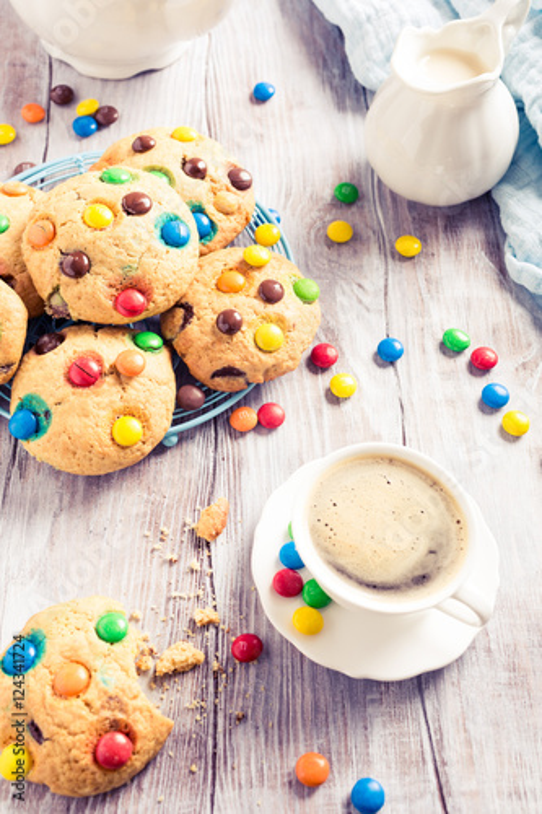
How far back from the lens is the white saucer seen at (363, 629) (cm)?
54.6 cm
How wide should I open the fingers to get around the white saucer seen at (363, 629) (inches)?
4.2 in
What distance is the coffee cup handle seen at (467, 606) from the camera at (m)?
0.522 m
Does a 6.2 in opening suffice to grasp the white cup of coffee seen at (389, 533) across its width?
yes
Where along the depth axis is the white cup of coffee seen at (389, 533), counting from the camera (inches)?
20.8 in
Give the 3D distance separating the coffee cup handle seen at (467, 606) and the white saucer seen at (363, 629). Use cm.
5.3 cm
